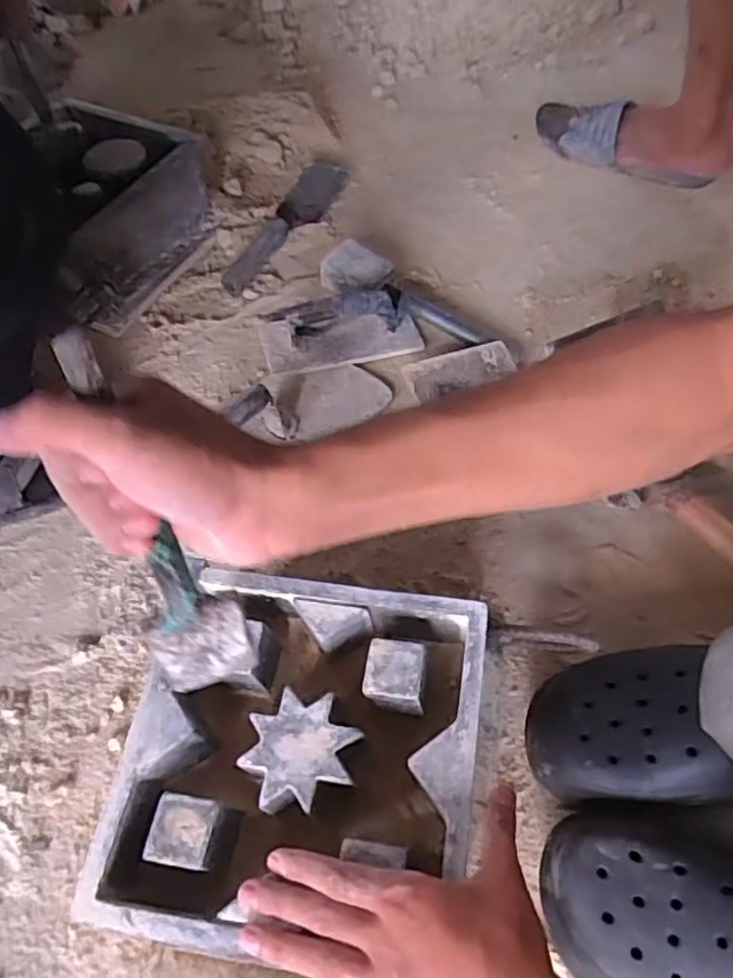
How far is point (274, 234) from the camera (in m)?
0.855
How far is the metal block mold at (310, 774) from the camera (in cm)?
45.7
